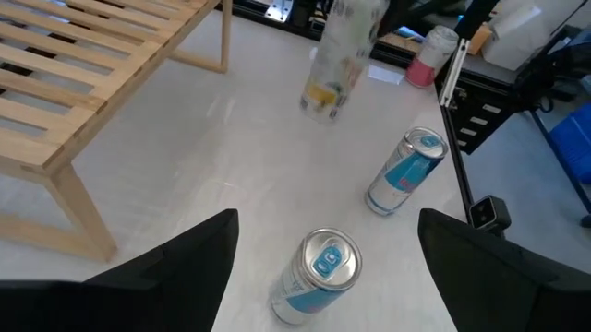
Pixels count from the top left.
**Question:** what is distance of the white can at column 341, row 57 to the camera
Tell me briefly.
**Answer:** Estimated at 41.2 cm.

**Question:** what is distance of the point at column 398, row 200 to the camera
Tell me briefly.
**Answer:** Estimated at 40.5 cm.

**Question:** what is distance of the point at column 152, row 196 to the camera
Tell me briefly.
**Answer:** Estimated at 37.2 cm.

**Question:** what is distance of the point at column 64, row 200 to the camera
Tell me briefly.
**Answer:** Estimated at 21.7 cm.

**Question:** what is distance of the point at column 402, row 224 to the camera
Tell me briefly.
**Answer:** Estimated at 43.9 cm.

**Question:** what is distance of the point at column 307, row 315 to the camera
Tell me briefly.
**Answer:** Estimated at 27.6 cm.

